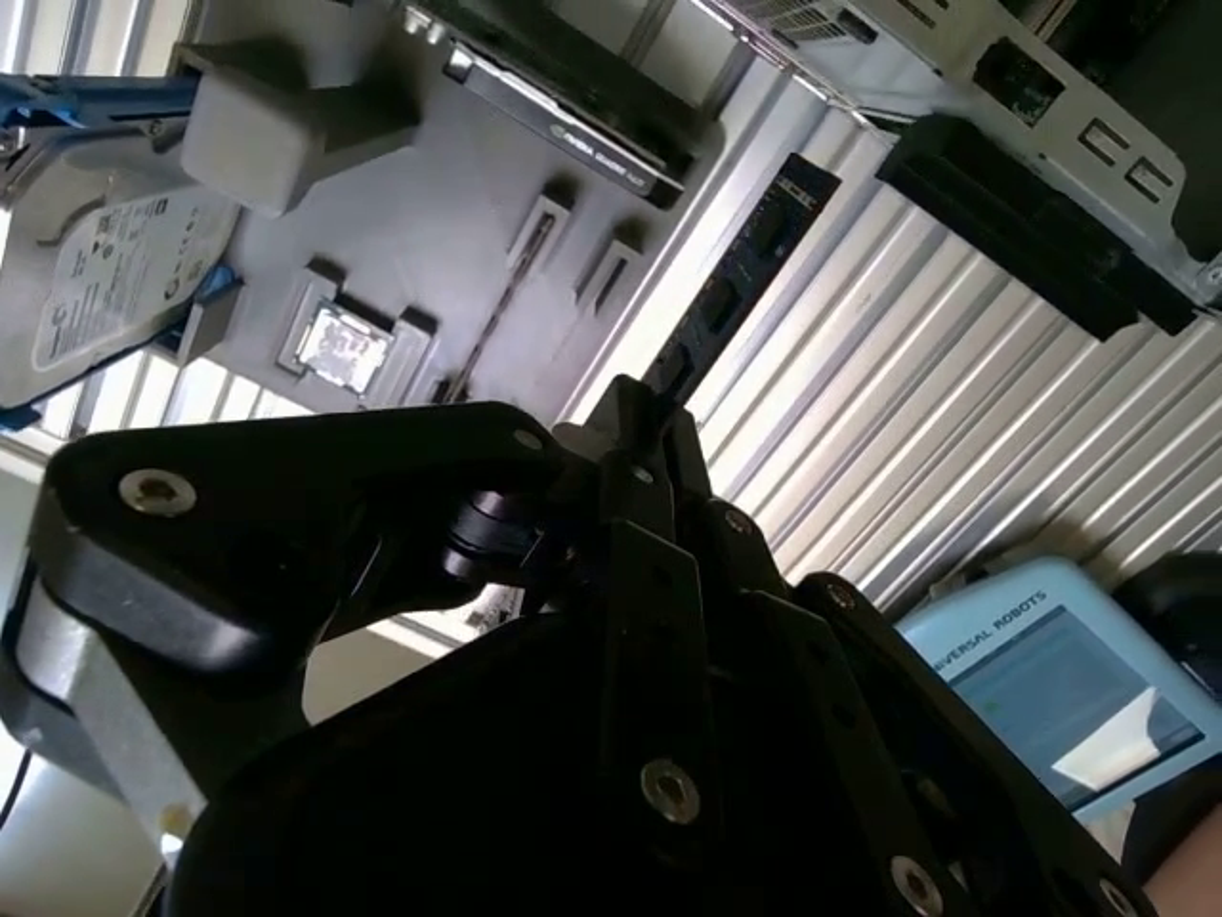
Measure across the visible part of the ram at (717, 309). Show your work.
Actual size ≈ 5.1 cm
Opposite edges: (659, 394), (816, 166)
Apparent size = √((816 − 659)² + (394 − 166)²) = 277 px
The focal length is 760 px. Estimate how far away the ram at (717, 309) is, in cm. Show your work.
Depth = focal length × actual size ÷ apparent size = 760 × 5.1 ÷ 277 = 14.0 cm
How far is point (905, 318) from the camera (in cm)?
36.2
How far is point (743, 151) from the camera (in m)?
0.33
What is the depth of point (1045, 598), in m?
0.40
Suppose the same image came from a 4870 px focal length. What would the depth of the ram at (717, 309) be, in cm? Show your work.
Depth = focal length × actual size ÷ apparent size = 4870 × 5.1 ÷ 277 = 89.7 cm
